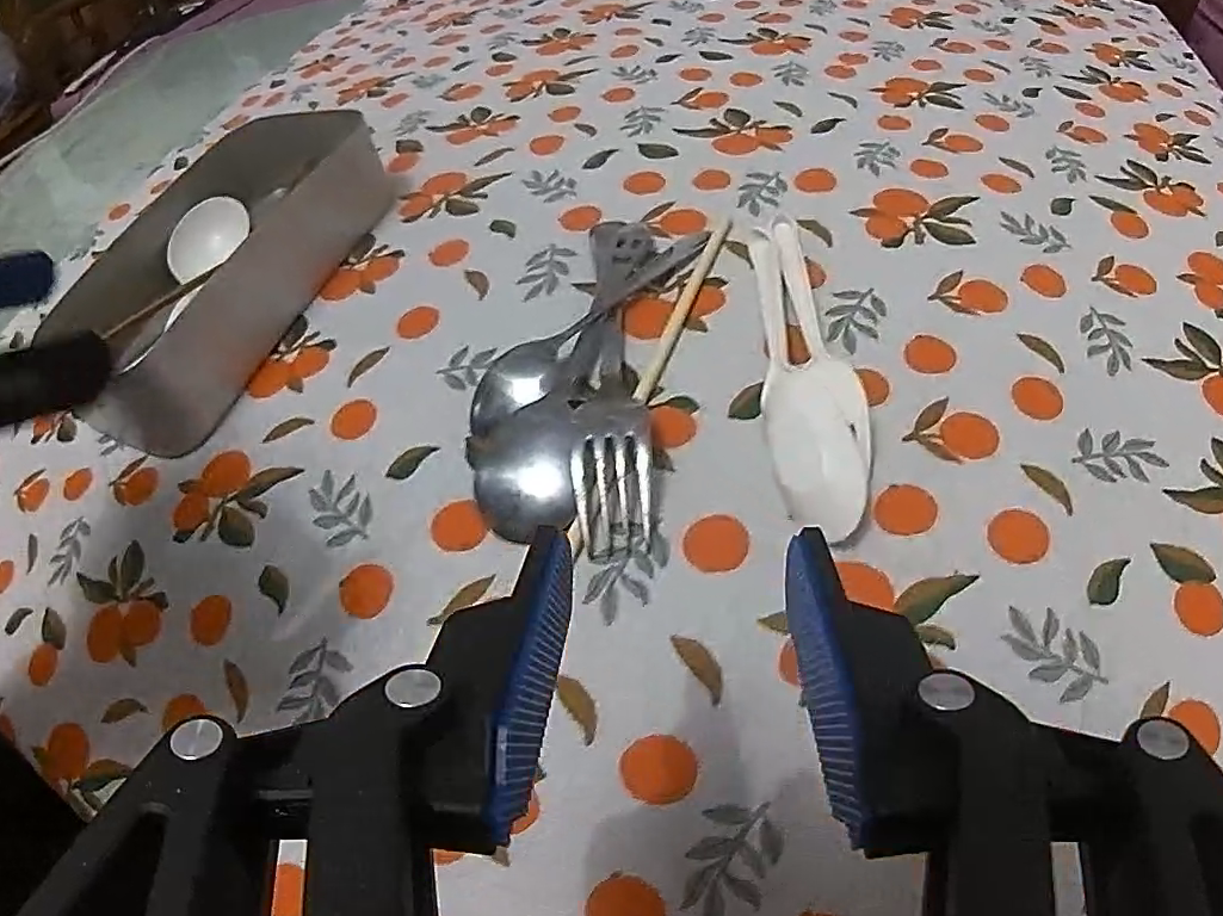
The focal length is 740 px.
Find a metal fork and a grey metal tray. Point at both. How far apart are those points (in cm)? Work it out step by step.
Metal fork: pixel (612, 456), depth ≈ 23.8 cm
Grey metal tray: pixel (308, 191), depth ≈ 32.0 cm
Offset across the image ≈ 19.7 cm
Depth offset = 32.0 − 23.8 = 8.2 cm
Straight-line distance = √(offset across the image² + depth offset²) = √(19.7² + 8.2²) = 21.3 cm
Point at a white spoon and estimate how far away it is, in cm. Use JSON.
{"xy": [817, 466], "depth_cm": 22.1}
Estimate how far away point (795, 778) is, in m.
0.175
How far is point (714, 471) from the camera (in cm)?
24.7
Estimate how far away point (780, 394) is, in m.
0.241
